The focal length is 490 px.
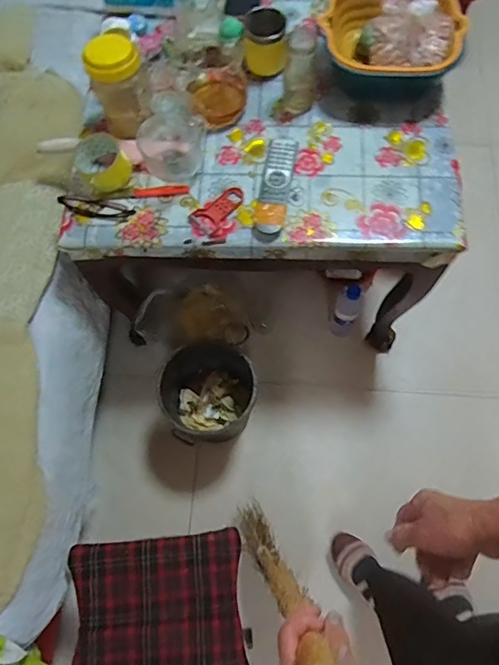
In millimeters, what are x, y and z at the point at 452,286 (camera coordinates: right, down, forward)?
(553, -125, 1333)

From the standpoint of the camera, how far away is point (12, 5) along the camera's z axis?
1218mm

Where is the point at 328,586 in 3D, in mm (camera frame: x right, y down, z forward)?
(176, 563, 1085)

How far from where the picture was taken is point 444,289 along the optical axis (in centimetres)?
133.3

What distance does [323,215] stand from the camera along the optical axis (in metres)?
0.83

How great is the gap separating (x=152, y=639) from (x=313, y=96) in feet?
3.34

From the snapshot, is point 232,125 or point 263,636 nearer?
point 232,125

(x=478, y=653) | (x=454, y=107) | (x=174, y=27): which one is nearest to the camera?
(x=478, y=653)

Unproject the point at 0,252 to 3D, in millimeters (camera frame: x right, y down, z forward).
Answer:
(-461, -148, 906)

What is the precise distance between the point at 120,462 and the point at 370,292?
753 millimetres

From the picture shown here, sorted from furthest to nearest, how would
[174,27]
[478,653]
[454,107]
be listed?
[454,107] → [174,27] → [478,653]

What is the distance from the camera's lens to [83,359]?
1.00 m

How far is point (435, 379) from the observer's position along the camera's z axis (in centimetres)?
126.2

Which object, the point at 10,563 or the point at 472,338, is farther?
the point at 472,338

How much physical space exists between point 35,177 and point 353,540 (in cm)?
101.3

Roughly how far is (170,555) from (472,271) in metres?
1.07

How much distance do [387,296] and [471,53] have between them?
124.8 centimetres

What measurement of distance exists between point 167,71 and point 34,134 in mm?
297

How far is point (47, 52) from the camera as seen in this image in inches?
44.29

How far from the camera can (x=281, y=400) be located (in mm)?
1200

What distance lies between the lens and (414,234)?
809 millimetres

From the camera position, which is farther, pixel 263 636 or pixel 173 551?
pixel 263 636

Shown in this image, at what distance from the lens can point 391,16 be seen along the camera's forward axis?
2.954ft
